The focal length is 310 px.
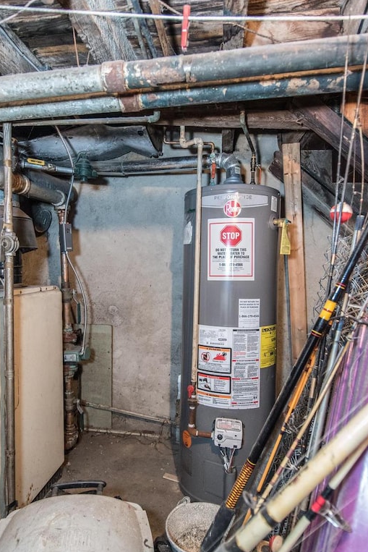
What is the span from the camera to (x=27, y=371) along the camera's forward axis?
5.04 feet

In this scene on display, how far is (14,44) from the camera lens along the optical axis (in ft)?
3.90

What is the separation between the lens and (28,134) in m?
1.98

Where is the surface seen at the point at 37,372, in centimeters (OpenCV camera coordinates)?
(-77, 50, 161)

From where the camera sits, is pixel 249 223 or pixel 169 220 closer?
pixel 249 223

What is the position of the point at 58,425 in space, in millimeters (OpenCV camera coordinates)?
(-741, 877, 1828)

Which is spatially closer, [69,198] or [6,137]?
[6,137]

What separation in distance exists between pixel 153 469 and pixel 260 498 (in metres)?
1.52

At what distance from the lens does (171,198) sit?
7.22ft

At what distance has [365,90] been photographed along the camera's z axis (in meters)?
1.15

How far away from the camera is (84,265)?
7.60ft

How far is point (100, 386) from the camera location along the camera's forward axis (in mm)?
2324

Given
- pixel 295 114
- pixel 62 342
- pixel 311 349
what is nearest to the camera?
pixel 311 349

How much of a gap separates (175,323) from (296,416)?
1228mm

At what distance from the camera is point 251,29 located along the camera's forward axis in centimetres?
117

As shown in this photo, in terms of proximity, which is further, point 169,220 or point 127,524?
point 169,220

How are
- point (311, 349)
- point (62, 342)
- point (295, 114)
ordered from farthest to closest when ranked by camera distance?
point (62, 342)
point (295, 114)
point (311, 349)

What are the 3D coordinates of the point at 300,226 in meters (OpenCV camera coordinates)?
(0.70, -0.30, 1.93)

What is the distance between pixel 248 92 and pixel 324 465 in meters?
1.04

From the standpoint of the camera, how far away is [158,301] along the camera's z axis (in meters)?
2.25

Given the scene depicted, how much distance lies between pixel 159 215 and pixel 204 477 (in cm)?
159

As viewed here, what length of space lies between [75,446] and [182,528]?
1.10 m
